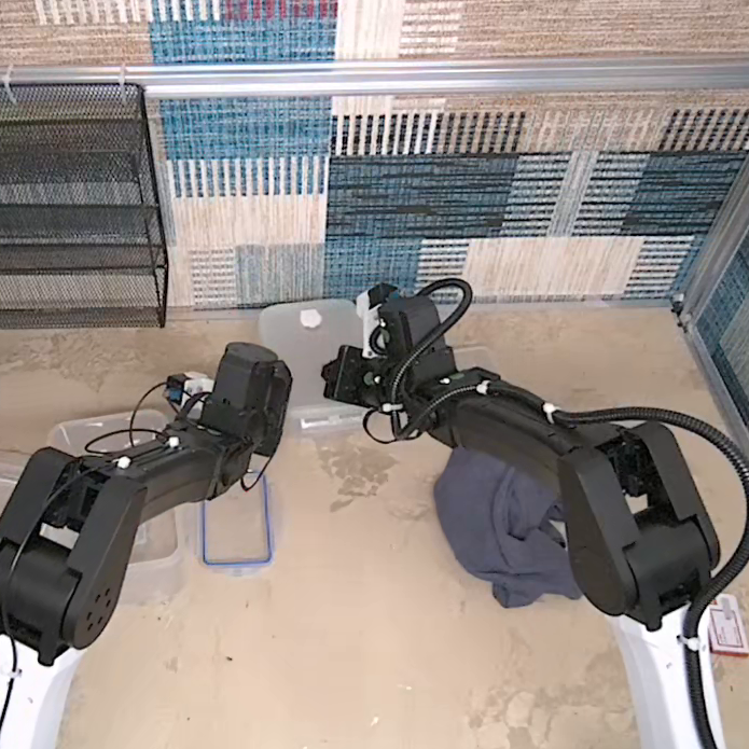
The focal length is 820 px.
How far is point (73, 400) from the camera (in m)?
1.127
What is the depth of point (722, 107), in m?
1.017
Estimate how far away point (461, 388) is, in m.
0.793
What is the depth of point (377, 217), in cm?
115.0
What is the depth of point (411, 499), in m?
1.021
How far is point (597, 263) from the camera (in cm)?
122.1
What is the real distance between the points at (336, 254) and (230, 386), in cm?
43.2
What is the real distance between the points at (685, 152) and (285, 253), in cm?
54.7
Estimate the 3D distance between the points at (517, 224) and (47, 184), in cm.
65.7
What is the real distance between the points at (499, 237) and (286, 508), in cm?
50.9
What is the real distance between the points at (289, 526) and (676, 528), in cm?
49.0
